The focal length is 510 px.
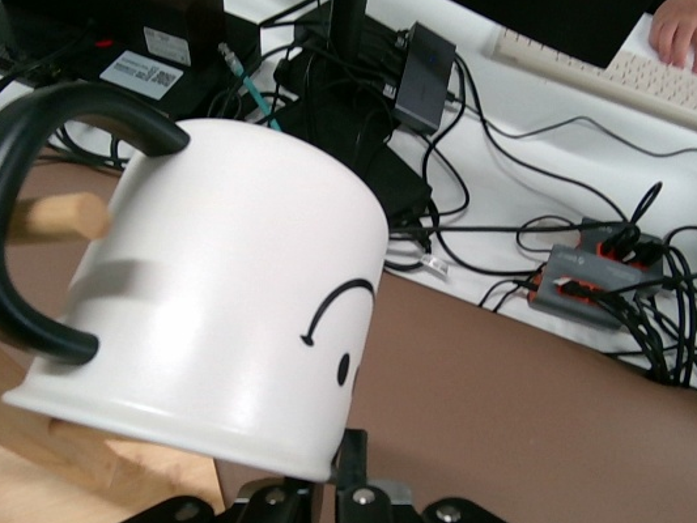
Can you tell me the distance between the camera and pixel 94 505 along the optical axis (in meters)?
0.35

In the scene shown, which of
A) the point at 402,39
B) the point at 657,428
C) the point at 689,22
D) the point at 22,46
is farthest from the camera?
the point at 689,22

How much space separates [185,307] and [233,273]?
0.041ft

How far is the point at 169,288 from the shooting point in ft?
0.35

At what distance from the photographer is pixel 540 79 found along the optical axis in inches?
28.84

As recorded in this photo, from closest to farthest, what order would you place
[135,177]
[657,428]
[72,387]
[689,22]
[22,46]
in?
[72,387] → [135,177] → [657,428] → [22,46] → [689,22]

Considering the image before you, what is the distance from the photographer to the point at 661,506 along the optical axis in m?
0.41

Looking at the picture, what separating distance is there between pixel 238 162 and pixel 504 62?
72.1cm

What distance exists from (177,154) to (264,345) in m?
0.05

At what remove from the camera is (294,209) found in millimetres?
121

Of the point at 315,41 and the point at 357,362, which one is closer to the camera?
the point at 357,362

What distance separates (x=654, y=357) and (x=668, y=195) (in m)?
0.29

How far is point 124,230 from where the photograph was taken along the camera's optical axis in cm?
11.5

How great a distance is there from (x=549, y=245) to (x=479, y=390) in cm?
20.7

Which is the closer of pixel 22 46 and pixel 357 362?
pixel 357 362

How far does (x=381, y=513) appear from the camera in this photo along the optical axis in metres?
0.11

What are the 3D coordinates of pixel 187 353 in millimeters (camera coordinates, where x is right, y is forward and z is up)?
(-32, 102, -19)

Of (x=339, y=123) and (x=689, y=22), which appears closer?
(x=339, y=123)

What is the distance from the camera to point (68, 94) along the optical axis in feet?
0.31

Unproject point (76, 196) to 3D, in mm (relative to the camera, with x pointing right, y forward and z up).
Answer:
(-50, 94, 12)

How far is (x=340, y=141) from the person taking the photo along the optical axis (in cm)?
55.3

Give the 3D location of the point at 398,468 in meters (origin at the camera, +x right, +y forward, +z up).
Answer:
(0.040, 0.402, -0.168)

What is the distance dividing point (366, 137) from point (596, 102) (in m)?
0.38
